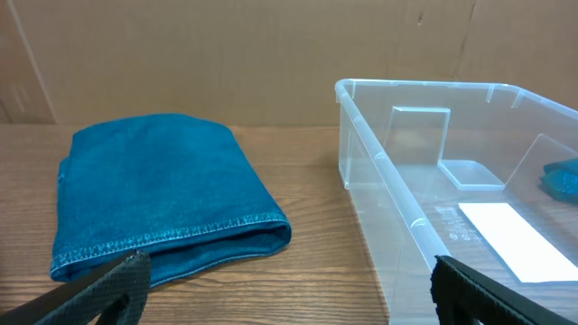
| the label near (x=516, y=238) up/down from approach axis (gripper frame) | down 16.0 centimetres |
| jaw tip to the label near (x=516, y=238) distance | 37.1 centimetres |
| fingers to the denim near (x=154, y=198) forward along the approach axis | 18.6 centimetres |
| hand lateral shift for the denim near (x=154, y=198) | left 14.1 centimetres |
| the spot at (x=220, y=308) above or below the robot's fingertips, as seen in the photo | below |
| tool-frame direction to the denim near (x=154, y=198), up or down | down |
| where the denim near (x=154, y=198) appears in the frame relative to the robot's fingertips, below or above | above |
